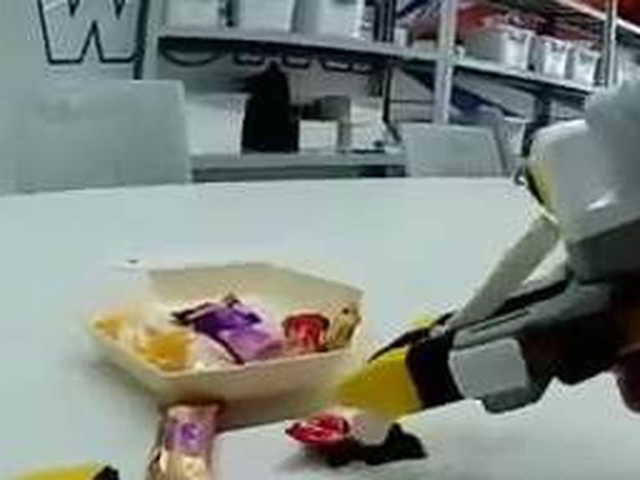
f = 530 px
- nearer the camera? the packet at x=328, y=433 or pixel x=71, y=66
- The packet at x=328, y=433.
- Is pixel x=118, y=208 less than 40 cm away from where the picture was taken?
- Nope.
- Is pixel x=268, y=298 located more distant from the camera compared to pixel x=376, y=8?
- Nope.
